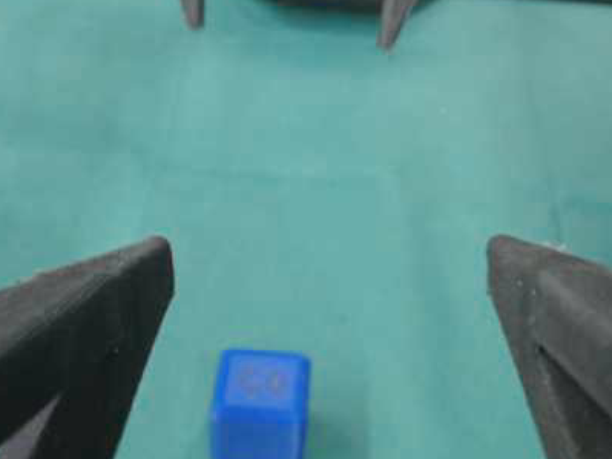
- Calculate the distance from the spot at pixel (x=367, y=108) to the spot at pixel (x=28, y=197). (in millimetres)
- about 211 millimetres
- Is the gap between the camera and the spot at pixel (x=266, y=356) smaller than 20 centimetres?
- no
